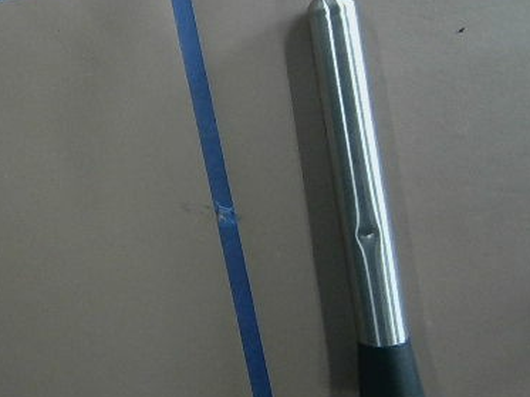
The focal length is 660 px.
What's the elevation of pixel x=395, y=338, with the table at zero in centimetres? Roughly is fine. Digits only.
2
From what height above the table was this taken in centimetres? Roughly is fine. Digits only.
34
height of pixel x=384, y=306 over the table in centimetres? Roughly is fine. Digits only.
2
